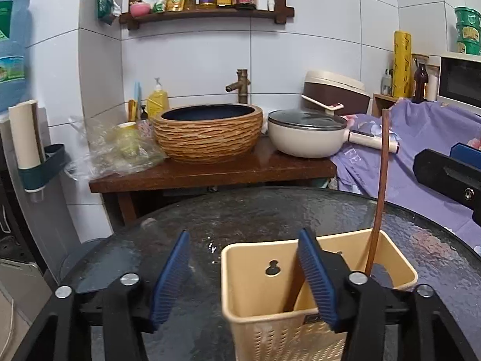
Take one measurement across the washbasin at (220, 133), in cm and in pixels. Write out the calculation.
Physical size ≈ 34.0 cm
Edge pixels: (155, 135), (259, 132)
Size in the image = √((259 − 155)² + (135 − 132)²) = 104 px
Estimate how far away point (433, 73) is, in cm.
79.4
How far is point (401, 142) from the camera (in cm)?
70.0
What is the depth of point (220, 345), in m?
0.233
